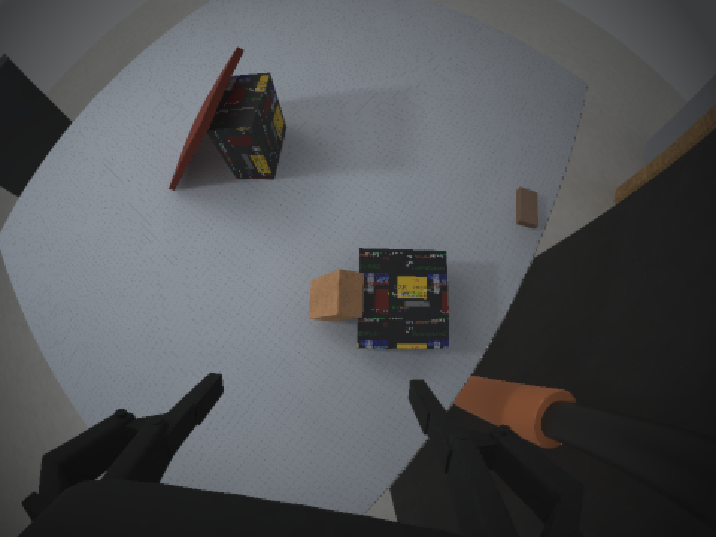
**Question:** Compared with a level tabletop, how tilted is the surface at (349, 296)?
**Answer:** Approximately 33°.

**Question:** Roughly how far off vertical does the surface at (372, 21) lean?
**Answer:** Approximately 90°.

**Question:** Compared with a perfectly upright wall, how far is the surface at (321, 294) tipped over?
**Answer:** Approximately 33°.

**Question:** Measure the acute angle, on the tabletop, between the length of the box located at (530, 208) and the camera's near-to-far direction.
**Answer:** Approximately 12°.

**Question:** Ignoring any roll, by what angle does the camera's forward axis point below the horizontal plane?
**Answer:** Approximately 75°.

